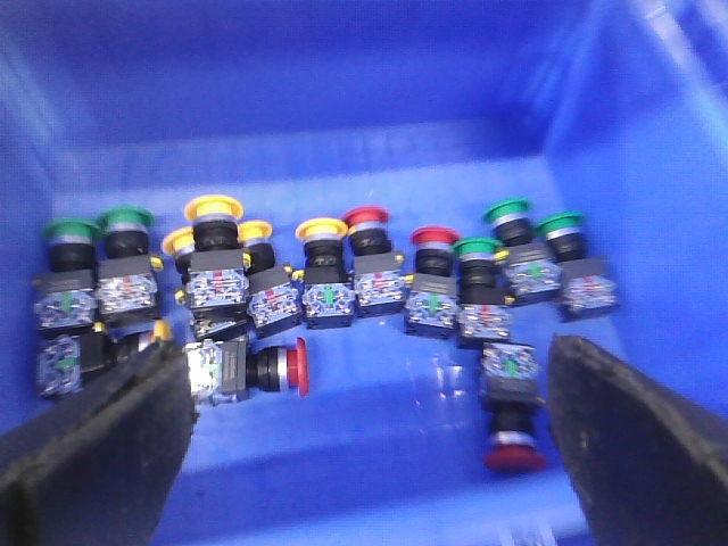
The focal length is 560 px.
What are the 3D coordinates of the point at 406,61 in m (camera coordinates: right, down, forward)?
(0.031, -0.140, 0.420)

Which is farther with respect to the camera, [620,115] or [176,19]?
[620,115]

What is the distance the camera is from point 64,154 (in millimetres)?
428

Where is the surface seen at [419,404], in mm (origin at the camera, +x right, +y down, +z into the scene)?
(37, 106, 384)

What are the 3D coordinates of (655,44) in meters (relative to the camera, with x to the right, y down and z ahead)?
(0.178, -0.125, 0.346)

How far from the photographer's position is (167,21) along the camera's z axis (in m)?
0.35

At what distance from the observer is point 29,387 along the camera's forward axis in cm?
33.9

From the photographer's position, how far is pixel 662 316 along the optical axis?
1.195 feet

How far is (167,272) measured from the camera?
1.308 feet

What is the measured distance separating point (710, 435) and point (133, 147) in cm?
44.6

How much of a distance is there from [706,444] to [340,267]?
1.065 feet

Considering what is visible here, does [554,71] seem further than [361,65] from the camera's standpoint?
Yes

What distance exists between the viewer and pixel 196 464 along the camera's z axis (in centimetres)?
35.3

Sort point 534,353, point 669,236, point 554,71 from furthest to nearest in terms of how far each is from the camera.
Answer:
1. point 554,71
2. point 534,353
3. point 669,236

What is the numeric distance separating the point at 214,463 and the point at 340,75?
282 millimetres

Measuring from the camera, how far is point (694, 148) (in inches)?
12.76

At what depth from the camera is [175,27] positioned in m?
0.36

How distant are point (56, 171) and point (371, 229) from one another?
0.24 m

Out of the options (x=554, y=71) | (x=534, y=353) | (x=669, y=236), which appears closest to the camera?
(x=669, y=236)

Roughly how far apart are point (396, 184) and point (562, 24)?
0.555ft

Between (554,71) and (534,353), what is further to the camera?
(554,71)

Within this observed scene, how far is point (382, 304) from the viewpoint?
1.264 ft

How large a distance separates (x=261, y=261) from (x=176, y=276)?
63 millimetres
